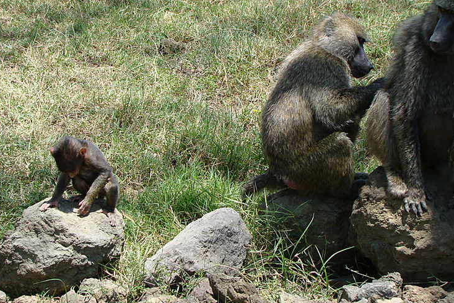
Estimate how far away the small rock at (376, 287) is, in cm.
297.5
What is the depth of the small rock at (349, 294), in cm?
302.1
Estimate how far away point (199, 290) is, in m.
3.029
